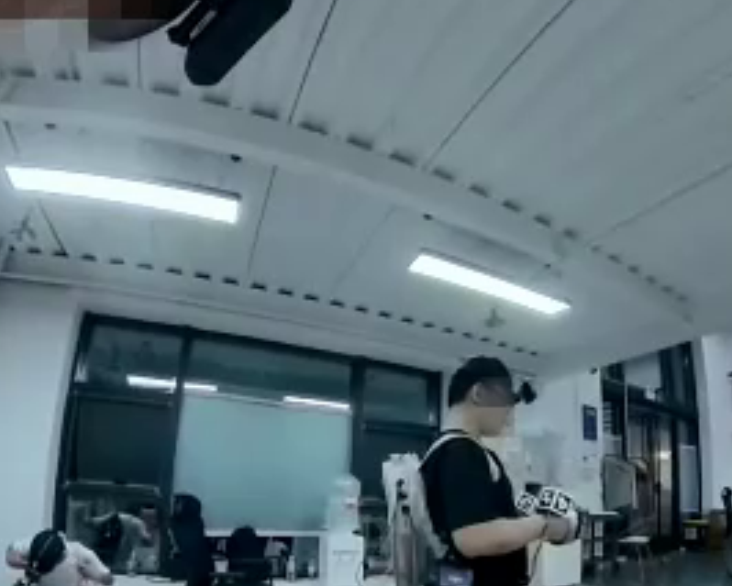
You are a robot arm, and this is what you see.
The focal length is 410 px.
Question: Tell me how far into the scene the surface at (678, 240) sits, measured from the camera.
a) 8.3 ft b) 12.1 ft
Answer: a

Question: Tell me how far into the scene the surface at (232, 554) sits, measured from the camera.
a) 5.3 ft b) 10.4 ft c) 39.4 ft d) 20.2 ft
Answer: b

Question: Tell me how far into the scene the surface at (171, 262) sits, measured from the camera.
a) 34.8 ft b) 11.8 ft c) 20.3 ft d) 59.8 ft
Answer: b

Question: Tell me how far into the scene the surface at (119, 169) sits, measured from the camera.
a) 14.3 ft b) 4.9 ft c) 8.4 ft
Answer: c

